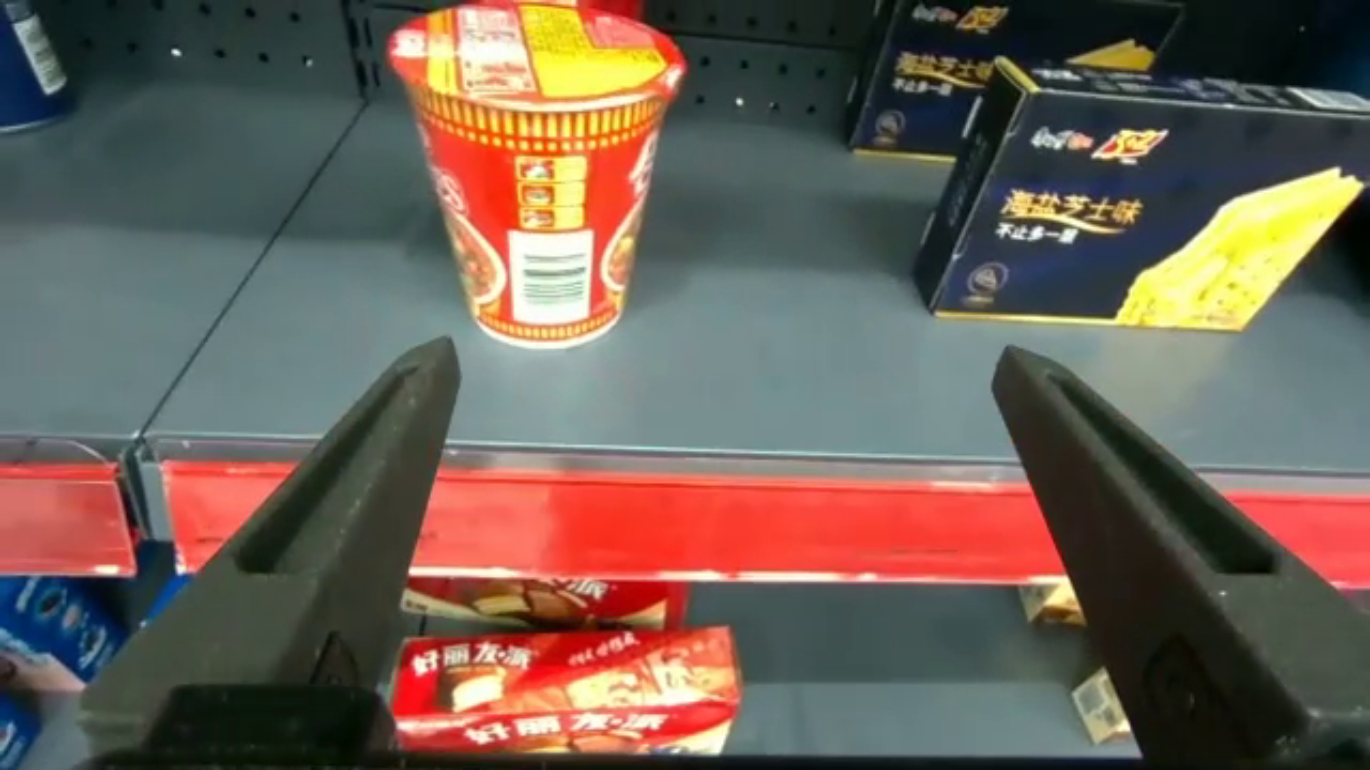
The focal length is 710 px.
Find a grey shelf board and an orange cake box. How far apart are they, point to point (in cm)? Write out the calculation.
Grey shelf board: pixel (155, 185), depth ~ 34.3 cm
Orange cake box: pixel (630, 691), depth ~ 48.2 cm
Gap across the image ~ 38.0 cm
Depth gap = 48.2 - 34.3 = 13.9 cm
Distance = sqrt(gap across the image**2 + depth gap**2) = sqrt(38.0**2 + 13.9**2) = 40.5 cm
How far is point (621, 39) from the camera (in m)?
0.252
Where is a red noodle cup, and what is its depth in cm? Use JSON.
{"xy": [540, 82], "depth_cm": 21.9}
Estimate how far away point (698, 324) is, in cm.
30.5
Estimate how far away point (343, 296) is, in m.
0.296
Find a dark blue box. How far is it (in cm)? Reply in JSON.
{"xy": [925, 75], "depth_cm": 43.9}
